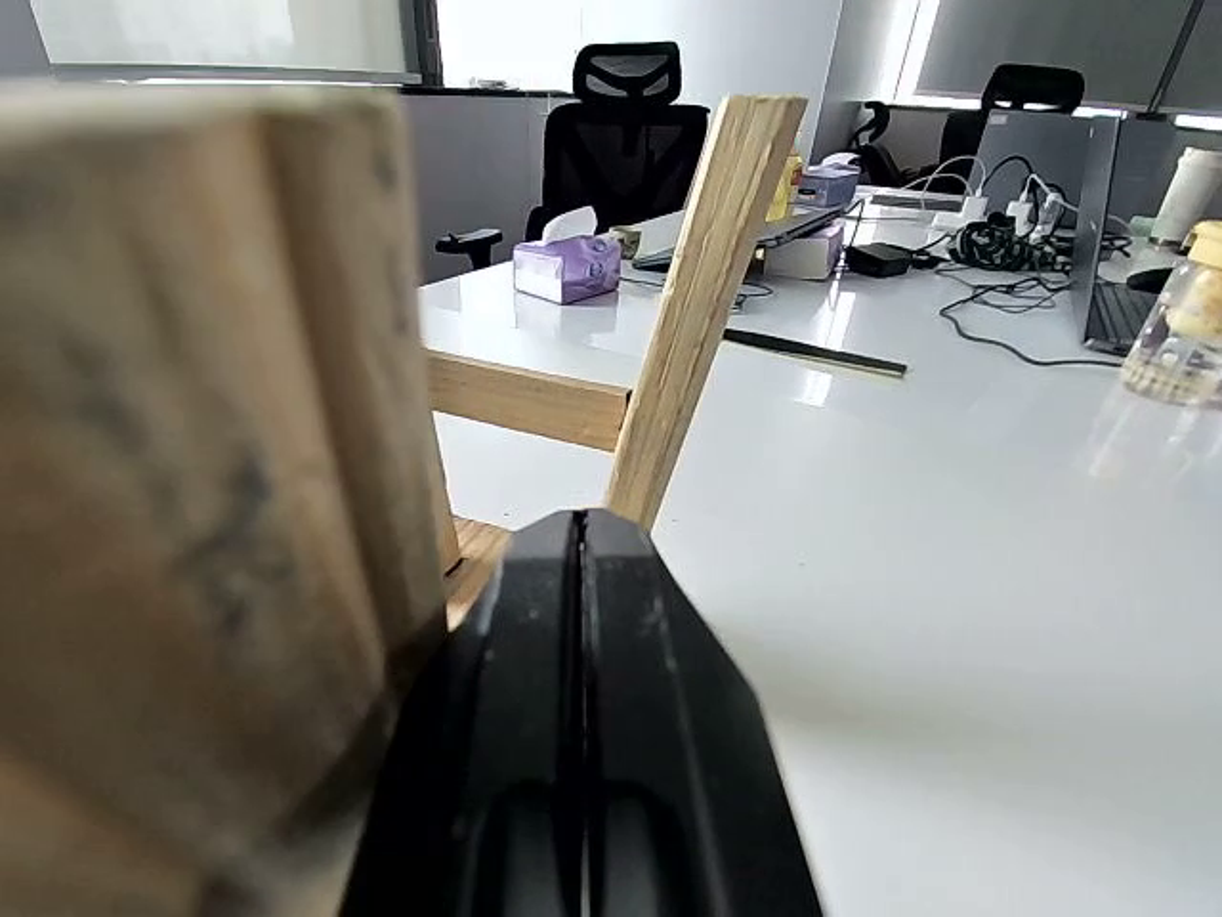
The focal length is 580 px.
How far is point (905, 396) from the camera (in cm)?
54.6
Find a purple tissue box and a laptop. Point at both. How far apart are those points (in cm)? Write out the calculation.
Purple tissue box: at (569, 268), depth ≈ 72.8 cm
Laptop: at (1110, 310), depth ≈ 74.0 cm
Gap across the image ≈ 69.3 cm
Depth gap = 74.0 − 72.8 = 1.2 cm
Straight-line distance = √(gap across the image² + depth gap²) = √(69.3² + 1.2²) = 69.3 cm
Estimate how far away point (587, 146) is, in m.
1.662
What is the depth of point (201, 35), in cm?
127.5
